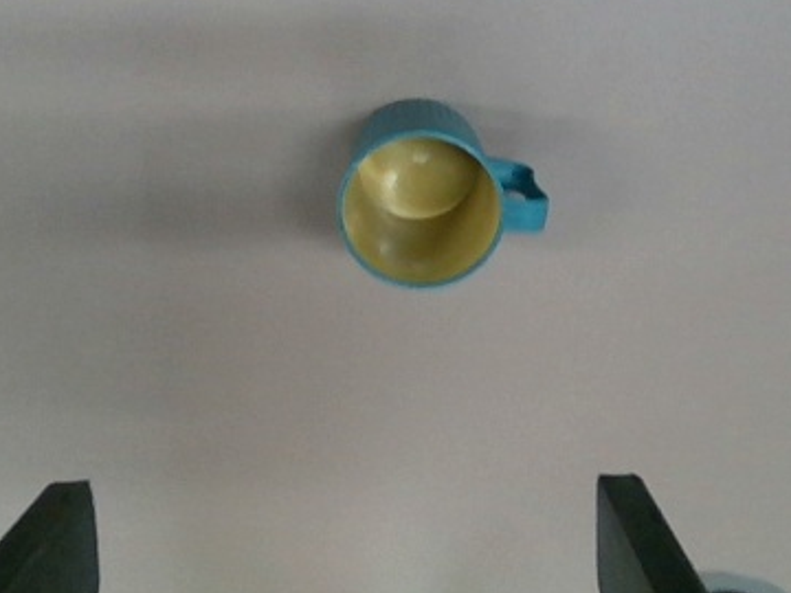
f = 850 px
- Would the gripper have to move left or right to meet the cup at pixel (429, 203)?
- Right.
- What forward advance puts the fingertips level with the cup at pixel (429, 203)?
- ~32.9 centimetres.
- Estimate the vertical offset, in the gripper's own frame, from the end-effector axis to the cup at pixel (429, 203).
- 1.0 centimetres up.
